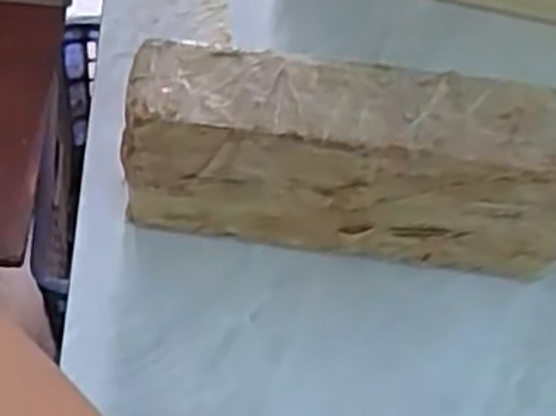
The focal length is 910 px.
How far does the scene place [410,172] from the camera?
0.394 m

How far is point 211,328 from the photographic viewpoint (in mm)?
441

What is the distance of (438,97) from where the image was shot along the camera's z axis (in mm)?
394

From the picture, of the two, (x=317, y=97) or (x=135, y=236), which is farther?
(x=135, y=236)

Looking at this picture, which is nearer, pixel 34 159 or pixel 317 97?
pixel 317 97

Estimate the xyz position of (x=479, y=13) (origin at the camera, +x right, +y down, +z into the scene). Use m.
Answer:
(0.110, -0.108, 0.551)

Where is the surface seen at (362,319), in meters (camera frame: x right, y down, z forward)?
(0.040, 0.055, 0.457)

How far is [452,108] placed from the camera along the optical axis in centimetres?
39.2

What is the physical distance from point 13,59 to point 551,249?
0.516m

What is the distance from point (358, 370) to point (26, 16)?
0.511m

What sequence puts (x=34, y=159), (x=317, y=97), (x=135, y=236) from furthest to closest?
(x=34, y=159) > (x=135, y=236) > (x=317, y=97)

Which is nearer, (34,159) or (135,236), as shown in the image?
(135,236)

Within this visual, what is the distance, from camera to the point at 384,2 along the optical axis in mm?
547

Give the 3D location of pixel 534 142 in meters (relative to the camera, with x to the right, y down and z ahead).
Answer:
(0.100, -0.025, 0.390)

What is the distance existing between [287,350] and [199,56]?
14.8cm

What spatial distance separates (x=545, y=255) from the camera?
1.457ft

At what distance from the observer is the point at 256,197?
41.9cm

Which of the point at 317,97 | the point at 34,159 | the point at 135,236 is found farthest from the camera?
the point at 34,159

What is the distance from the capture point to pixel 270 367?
438 mm

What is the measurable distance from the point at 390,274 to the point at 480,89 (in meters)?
0.111

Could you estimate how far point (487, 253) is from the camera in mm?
450

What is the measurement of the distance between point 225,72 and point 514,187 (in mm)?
127

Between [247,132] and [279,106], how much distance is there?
1.9 centimetres
